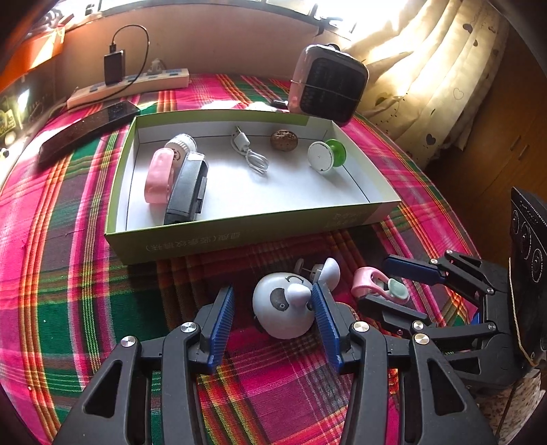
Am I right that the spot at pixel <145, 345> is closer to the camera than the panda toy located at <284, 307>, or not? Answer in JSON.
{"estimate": true}
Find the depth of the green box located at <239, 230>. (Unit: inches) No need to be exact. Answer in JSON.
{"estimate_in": 5}
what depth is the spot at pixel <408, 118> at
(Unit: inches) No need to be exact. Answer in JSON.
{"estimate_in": 22}
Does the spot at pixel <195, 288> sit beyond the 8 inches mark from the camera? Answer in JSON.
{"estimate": false}
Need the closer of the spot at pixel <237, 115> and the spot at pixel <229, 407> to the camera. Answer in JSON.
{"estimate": "spot at pixel <229, 407>"}
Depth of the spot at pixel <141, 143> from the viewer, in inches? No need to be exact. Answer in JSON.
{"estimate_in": 7}
